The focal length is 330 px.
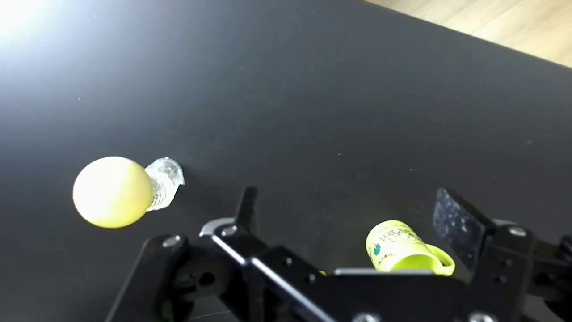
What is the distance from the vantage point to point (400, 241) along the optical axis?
0.49m

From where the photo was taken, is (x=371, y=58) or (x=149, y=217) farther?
(x=149, y=217)

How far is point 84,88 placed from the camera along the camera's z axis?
0.45 m

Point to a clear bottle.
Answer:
(167, 171)

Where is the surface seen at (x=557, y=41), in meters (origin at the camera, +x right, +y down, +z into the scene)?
(1.028, -0.461, 1.252)

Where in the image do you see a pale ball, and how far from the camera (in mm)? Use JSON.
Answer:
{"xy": [111, 192], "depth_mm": 313}

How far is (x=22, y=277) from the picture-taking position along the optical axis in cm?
53.4

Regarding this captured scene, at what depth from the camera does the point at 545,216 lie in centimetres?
57.0

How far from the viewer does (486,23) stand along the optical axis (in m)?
1.22

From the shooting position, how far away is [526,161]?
532 millimetres

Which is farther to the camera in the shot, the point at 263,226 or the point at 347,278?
the point at 263,226

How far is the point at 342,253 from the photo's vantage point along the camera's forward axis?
1.846 ft

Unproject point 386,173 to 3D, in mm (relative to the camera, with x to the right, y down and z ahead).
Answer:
(157, 17, 521)

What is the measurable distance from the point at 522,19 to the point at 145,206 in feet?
4.79

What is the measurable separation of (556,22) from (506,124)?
108.7 centimetres

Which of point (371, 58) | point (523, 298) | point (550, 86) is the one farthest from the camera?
point (550, 86)

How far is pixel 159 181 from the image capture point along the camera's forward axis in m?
0.41

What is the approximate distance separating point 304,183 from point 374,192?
11.5 centimetres

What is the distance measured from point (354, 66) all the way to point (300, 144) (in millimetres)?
135
